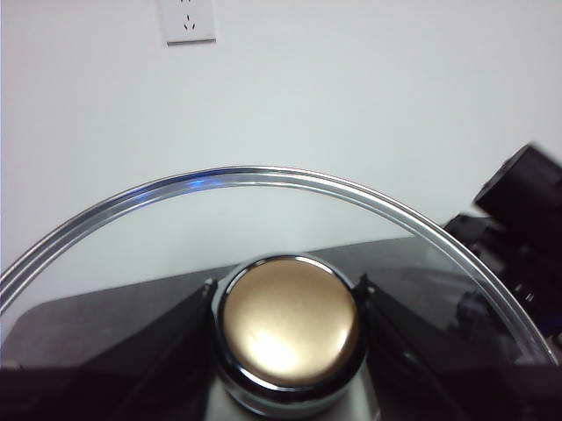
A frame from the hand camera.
Prompt: In terms of depth, which comes first from the camera: the spot at (167,119) or the lid seen at (263,180)?
Response: lid seen at (263,180)

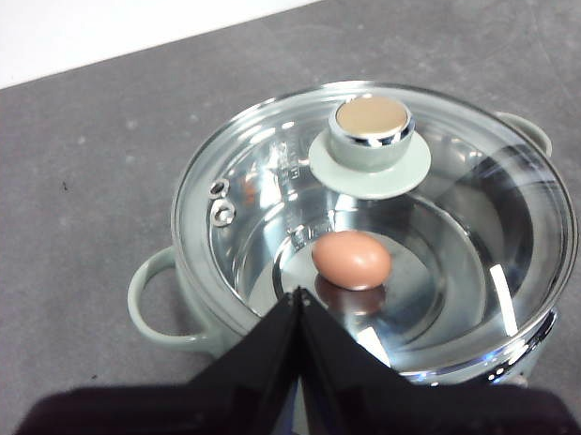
Prompt: In terms of depth, which comes first from the camera: the spot at (414,211) or the egg seen at (350,259)?
Response: egg seen at (350,259)

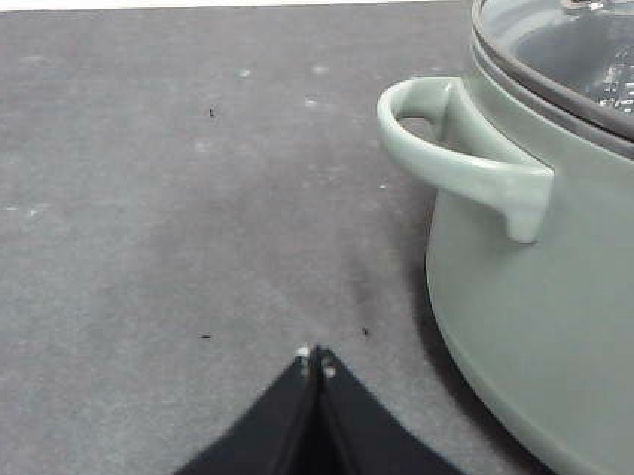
Prompt: In terms of depth, which comes first from the camera: the sage-green pot seen at (603,326) or the dark grey desk seen at (69,207)?
Response: sage-green pot

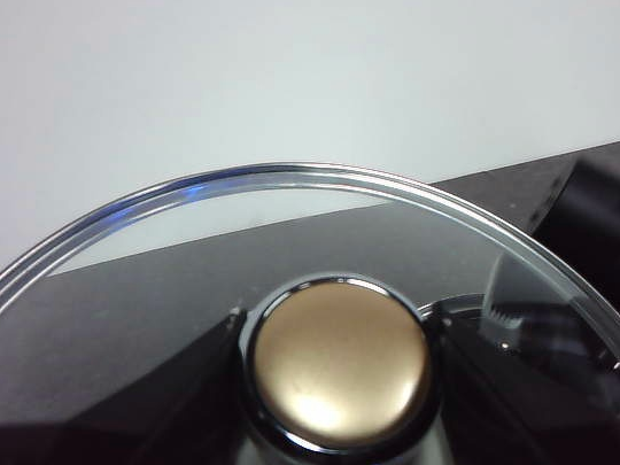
Prompt: In terms of depth, which comes first from the camera: the spot at (536,459) or the spot at (347,455)?
Response: spot at (536,459)

